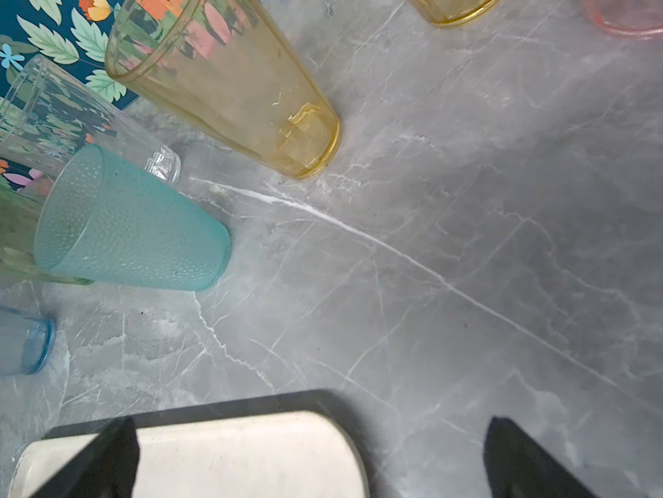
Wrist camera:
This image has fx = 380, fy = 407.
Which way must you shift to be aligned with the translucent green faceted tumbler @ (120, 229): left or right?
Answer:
left
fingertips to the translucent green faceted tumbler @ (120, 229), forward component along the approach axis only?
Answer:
141 mm
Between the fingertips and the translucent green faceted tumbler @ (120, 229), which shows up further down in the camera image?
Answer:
the fingertips
